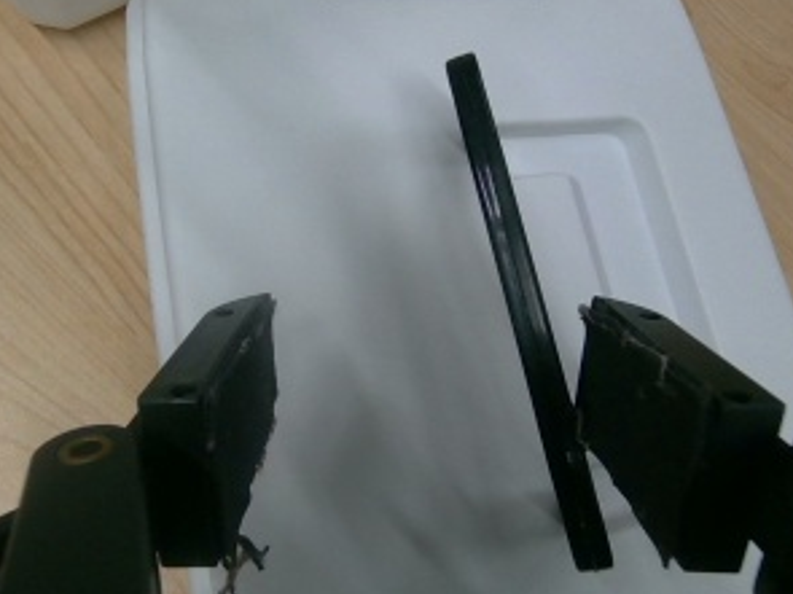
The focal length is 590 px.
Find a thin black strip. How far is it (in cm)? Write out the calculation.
Location: (514, 288)
Edge pixels: (464, 54), (597, 567)
Span in the image = √((597 − 464)² + (567 − 54)²) = 530 px
Actual span ≈ 11.6 cm
Distance from the camera = focal length × actual span / span in the image = 590 × 11.6 / 530 = 12.9 cm
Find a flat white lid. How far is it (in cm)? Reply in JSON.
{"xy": [340, 194], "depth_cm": 15.3}
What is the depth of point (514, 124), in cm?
16.8
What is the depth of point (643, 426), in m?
0.083
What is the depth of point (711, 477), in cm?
7.2
